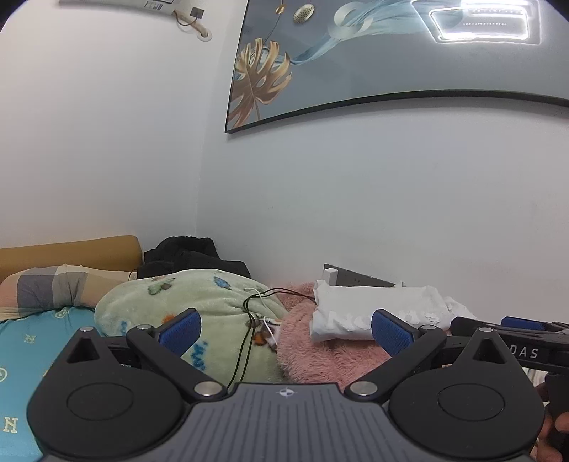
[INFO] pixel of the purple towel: Not in the image.
[INFO] the mustard headboard camera distance (cm): 95.5
[INFO] camera depth of the fluffy pink blanket (cm): 42.1
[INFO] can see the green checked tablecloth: False.
[INFO] the surface at 219,171 distance from viewpoint (cm): 121.0
[INFO] farther target (the surface at 296,57, the surface at 451,234): surface at 296,57
[INFO] dark garment pixel: 189,256
